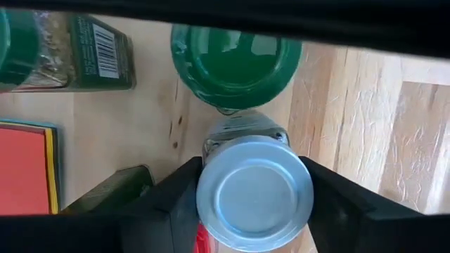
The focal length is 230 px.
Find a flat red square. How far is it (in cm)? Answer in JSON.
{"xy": [25, 165], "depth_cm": 18.2}
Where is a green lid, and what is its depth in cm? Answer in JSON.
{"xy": [235, 67], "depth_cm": 7.5}
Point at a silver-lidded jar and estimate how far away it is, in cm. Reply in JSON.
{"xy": [254, 193], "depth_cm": 8.1}
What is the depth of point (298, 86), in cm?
18.2
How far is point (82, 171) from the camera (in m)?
0.20
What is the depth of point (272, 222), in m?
0.08
